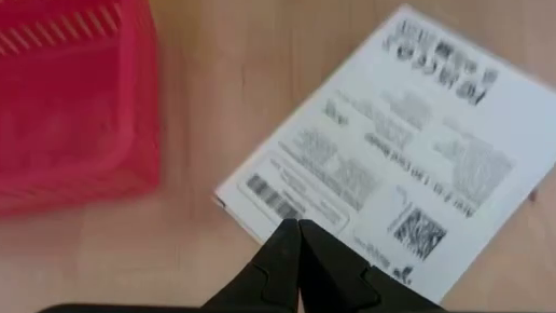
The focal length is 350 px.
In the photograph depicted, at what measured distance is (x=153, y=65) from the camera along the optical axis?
0.167 metres

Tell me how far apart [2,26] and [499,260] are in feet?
0.828

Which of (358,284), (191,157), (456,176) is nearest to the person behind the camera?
(358,284)

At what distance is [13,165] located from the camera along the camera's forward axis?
0.528 feet

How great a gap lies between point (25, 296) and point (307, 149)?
13.5 cm

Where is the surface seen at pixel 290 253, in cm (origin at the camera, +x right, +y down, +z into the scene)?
(0.3, 2.2, 7.9)

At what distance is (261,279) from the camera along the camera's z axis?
0.065 m

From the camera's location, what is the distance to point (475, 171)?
0.452 feet

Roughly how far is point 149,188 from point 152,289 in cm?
4.3

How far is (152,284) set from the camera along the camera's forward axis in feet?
0.449

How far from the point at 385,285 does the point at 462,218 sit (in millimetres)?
82

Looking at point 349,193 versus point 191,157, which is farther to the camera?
point 191,157

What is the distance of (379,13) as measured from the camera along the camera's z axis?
7.20 inches

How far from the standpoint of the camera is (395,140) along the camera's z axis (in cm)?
14.5

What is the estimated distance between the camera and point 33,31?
0.178 metres

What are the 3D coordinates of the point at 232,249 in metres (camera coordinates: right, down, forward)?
(-0.019, 0.038, 0.141)

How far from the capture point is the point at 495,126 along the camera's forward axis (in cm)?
14.3

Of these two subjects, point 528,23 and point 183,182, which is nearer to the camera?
point 183,182

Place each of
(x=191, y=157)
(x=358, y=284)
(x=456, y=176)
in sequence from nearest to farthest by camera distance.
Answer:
(x=358, y=284), (x=456, y=176), (x=191, y=157)

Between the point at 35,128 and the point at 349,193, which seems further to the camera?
the point at 35,128

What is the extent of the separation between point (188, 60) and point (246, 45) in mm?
31

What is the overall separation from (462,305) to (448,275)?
15 millimetres

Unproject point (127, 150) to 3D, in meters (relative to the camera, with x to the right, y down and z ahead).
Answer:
(-0.049, -0.002, 0.111)
